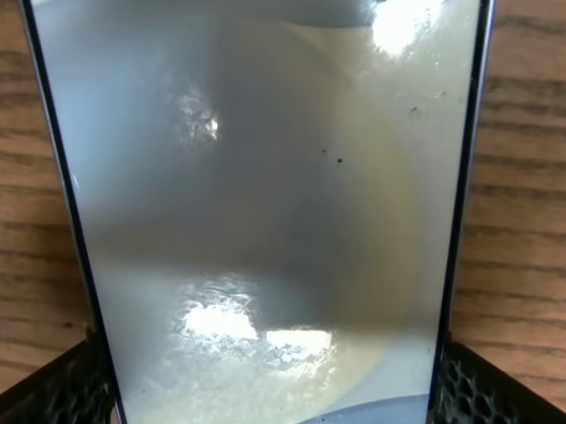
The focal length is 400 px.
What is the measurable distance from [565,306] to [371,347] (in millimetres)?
48

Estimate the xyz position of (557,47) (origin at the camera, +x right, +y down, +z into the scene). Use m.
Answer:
(0.051, -0.031, 0.075)

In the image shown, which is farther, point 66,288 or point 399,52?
point 66,288

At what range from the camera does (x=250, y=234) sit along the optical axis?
7.9cm

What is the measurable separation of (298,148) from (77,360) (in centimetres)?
5.9

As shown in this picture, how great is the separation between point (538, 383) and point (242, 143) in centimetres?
9.6

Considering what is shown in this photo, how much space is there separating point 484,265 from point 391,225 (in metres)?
0.028

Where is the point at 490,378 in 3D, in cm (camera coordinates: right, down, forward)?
(3.8, 3.1, 7.3)

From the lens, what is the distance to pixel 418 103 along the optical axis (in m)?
0.071

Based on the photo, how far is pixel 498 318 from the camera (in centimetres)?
9.5

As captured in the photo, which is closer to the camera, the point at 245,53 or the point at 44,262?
the point at 245,53

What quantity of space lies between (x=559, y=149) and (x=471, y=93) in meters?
0.025

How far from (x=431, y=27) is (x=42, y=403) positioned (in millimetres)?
89

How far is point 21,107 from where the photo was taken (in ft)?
0.262

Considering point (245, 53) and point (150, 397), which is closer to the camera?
point (245, 53)

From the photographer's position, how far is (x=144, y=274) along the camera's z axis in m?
0.082

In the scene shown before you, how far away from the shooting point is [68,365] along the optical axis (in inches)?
2.96

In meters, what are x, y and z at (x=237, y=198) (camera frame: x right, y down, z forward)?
(-0.009, -0.002, 0.077)

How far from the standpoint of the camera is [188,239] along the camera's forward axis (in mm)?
80

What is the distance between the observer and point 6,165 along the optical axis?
84 mm

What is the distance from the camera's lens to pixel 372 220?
78 mm
